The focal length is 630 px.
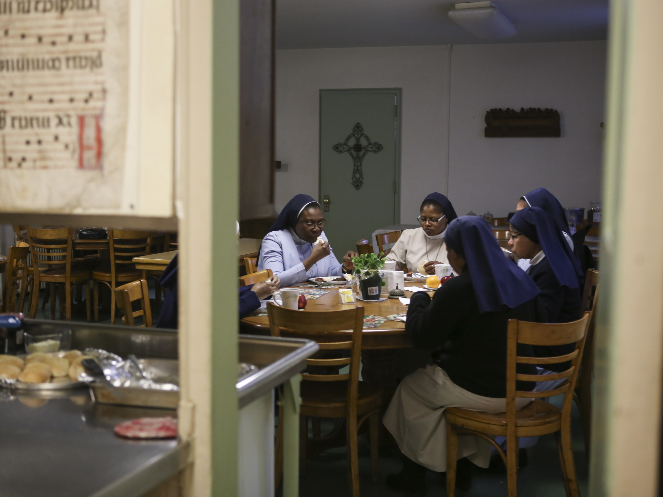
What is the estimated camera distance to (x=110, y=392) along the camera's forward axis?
1.29 m

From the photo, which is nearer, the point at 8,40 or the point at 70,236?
the point at 8,40

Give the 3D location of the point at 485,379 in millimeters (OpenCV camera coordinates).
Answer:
(652, 555, 2677)

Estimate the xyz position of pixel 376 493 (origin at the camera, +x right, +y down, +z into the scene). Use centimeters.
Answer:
(20, 110, 283)

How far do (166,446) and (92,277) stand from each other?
549 cm

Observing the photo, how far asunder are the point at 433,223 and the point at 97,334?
3042 millimetres

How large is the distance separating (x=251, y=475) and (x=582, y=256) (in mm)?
3402

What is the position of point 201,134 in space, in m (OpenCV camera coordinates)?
(-0.21, -0.18, 1.00)

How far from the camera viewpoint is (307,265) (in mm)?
4021

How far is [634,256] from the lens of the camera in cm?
79

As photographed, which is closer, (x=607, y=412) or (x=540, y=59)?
(x=607, y=412)

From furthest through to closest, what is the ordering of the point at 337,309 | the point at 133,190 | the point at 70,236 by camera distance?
the point at 70,236 > the point at 337,309 > the point at 133,190

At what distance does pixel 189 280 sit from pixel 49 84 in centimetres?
40

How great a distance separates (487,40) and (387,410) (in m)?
6.14

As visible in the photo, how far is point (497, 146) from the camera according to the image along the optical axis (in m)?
8.14

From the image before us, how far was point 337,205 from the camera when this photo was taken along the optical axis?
28.2ft

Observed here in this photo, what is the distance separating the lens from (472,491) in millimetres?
2856

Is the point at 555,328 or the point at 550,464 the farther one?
the point at 550,464

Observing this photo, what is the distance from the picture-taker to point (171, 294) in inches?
97.2

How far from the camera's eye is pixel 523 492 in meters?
2.85

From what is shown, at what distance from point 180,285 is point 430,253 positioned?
11.8ft

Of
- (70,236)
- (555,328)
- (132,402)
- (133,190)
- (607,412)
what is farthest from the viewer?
(70,236)

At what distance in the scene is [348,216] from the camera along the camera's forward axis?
8.58 metres
